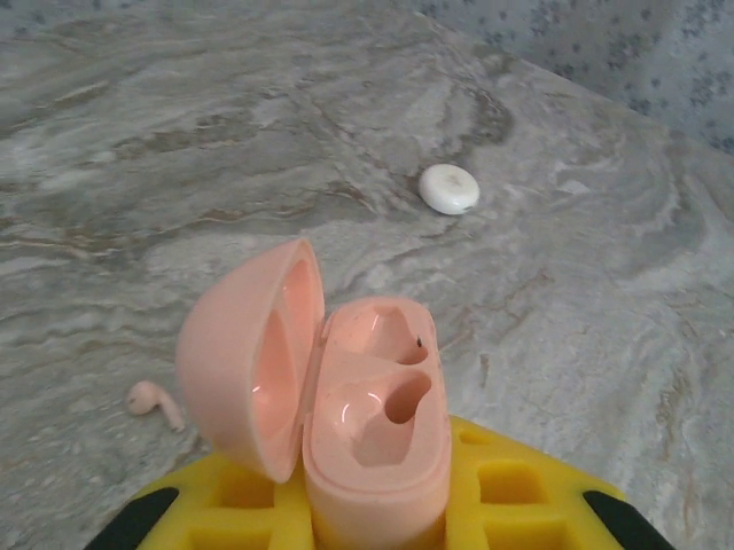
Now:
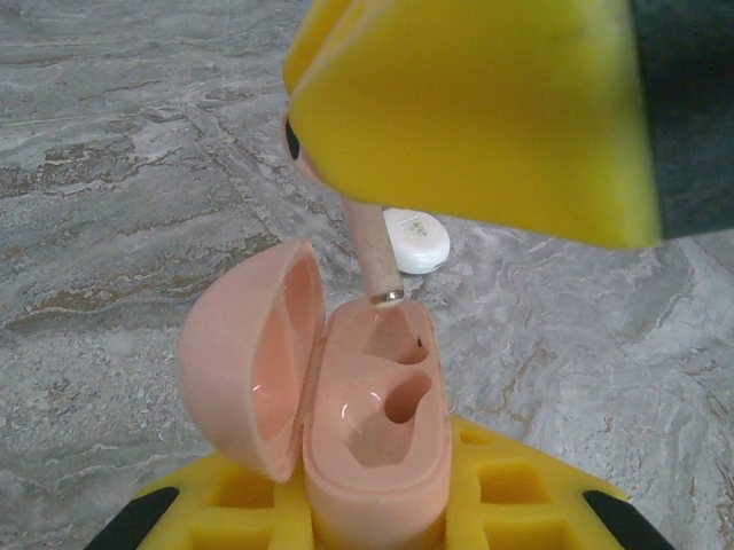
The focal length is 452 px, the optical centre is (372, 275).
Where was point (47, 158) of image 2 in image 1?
[197, 124]
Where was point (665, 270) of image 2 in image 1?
[677, 229]
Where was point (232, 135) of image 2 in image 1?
[320, 109]
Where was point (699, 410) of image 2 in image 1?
[669, 331]
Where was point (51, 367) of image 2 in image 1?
[209, 250]
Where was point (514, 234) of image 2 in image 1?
[539, 191]
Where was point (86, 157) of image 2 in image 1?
[221, 124]
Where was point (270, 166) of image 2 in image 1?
[347, 132]
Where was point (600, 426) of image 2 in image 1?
[578, 329]
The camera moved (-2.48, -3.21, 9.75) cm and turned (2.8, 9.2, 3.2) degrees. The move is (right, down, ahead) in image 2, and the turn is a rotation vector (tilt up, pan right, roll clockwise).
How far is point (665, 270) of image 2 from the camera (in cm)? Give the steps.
Same point in image 1: (677, 229)
Lens distortion: small
With the camera's turn undone = (677, 229) rotated by (-2.8, -9.2, -3.2) degrees = (578, 241)
Disparity in x = 578 − 665 = -87 px
Pixels from centre = 578 − 372 = 206 px
Depth = (focal length × move right − pixels from centre × move ahead) / disparity = (452 × (-2.48) − 206 × 9.75) / (-87) = (-1120.96 − 2008.5) / (-87) = -3129.46 / (-87) = 36.0 cm
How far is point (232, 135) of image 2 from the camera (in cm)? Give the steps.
Same point in image 1: (320, 109)
Lens distortion: small
With the camera's turn undone = (320, 109) rotated by (-2.8, -9.2, -3.2) degrees = (237, 134)
Disparity in x = 237 − 232 = 5 px, too small to triangulate
Depth ≈ 32.4 cm
